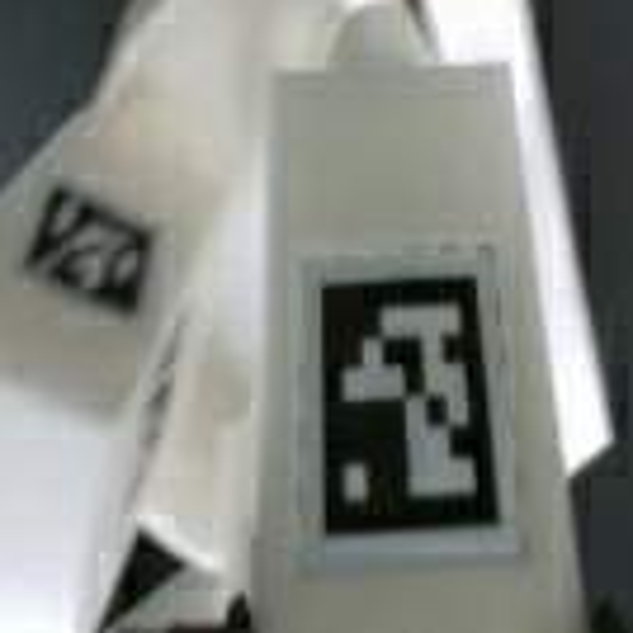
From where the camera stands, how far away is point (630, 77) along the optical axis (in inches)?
8.04

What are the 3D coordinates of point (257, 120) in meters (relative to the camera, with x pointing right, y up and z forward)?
(-0.015, 0.029, 0.195)

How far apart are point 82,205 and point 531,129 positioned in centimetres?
10.1

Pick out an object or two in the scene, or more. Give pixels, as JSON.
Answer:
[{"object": "held leg", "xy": [422, 422]}]

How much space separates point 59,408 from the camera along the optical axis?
0.12m

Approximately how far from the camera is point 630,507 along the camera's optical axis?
0.820ft

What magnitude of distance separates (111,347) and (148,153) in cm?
4.6

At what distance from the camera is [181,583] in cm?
24.4

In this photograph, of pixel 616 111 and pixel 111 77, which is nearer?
pixel 111 77

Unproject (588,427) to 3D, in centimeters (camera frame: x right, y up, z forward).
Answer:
(7.5, -1.7, 20.3)

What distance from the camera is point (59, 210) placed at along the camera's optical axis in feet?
0.48

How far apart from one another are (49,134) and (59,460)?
9.6 cm

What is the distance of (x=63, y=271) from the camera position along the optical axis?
0.14 meters

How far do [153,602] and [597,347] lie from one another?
0.489 feet

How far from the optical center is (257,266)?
207 mm

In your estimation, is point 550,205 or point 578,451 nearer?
point 550,205

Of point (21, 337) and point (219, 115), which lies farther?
point (219, 115)

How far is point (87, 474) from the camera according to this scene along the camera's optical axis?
0.406ft
